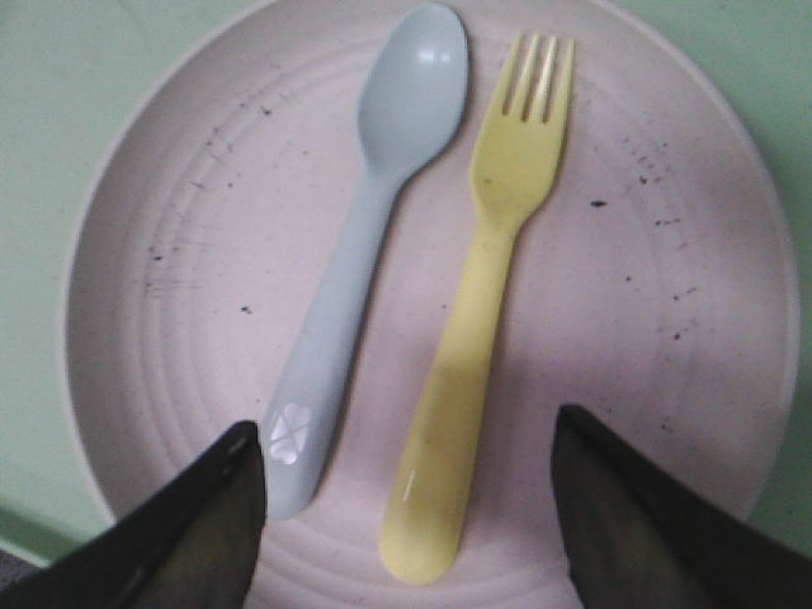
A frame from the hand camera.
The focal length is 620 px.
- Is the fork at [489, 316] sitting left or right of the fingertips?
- right
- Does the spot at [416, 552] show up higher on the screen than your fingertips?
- no
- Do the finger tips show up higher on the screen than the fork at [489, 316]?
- no
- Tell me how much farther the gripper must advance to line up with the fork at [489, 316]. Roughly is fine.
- 0.07 m
